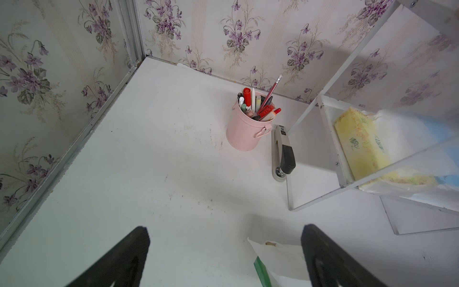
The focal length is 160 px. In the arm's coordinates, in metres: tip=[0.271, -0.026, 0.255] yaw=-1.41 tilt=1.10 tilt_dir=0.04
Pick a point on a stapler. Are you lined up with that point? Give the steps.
Stapler: at (284, 164)
Going straight down, the gripper lands at: (195, 253)
Offset right in the picture ≈ 0.183 m
Offset up in the picture ≈ 0.160 m
Picture right, in the arm's axes = (cos(yaw), sin(yaw)) = (cos(-1.41), sin(-1.41)) = (0.160, -0.987)
Picture up, in the arm's axes = (-sin(yaw), cos(yaw)) = (0.987, 0.160)
Move = offset right * picture right + offset up * picture up = 0.183 * (0.160, -0.987) + 0.160 * (0.987, 0.160) = (0.187, -0.155) m
New position = tip + move = (0.271, -0.026) + (0.187, -0.155) = (0.458, -0.181) m
Distance to move = sqrt(0.187^2 + (-0.155)^2) = 0.243 m
Lined up (within 0.02 m)? 0.243 >= 0.02, so no
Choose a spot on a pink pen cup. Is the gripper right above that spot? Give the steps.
Pink pen cup: at (246, 130)
Going straight down, the gripper lands at: (195, 253)
Offset right in the picture ≈ 0.086 m
Offset up in the picture ≈ 0.217 m
Picture right, in the arm's axes = (cos(yaw), sin(yaw)) = (cos(-1.41), sin(-1.41)) = (0.160, -0.987)
Picture up, in the arm's axes = (-sin(yaw), cos(yaw)) = (0.987, 0.160)
Move = offset right * picture right + offset up * picture up = 0.086 * (0.160, -0.987) + 0.217 * (0.987, 0.160) = (0.228, -0.050) m
New position = tip + move = (0.271, -0.026) + (0.228, -0.050) = (0.499, -0.076) m
Distance to move = sqrt(0.228^2 + (-0.050)^2) = 0.233 m
Lined up (within 0.02 m)? 0.233 >= 0.02, so no
